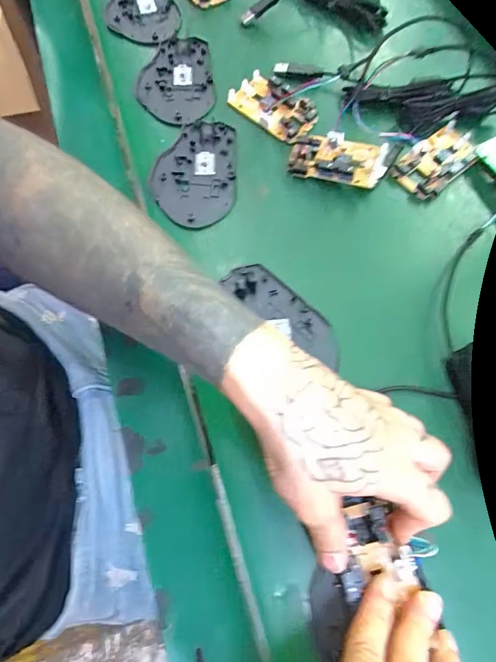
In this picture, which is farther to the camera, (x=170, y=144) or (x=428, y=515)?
(x=170, y=144)

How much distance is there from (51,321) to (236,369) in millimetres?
323

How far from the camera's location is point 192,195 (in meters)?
0.328

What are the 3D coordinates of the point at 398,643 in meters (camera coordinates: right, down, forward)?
(0.080, 0.167, 0.207)

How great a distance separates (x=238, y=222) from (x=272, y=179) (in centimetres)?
5.0

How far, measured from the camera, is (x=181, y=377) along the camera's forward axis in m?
0.284

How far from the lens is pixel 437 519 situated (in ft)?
0.691

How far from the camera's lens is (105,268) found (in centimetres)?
20.1

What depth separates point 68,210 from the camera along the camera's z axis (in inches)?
7.87

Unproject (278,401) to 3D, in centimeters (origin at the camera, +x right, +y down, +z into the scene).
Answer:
(1.4, 3.4, 18.5)

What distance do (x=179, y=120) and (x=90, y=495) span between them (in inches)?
14.11

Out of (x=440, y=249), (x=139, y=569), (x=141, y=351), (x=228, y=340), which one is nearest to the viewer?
(x=228, y=340)

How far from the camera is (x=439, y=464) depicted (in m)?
0.233

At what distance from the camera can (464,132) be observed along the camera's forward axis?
36.0 cm

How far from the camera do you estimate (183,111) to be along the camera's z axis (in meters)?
0.360

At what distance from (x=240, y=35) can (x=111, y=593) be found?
1.919 ft

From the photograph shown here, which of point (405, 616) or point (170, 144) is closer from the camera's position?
point (405, 616)

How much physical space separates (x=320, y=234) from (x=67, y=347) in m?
0.274

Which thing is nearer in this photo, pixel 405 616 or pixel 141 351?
pixel 405 616

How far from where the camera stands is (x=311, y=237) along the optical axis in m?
0.344

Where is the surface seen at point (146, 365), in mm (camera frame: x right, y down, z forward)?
(-74, 25, 286)

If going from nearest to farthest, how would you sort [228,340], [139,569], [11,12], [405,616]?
1. [228,340]
2. [405,616]
3. [139,569]
4. [11,12]

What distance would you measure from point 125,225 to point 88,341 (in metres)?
0.255
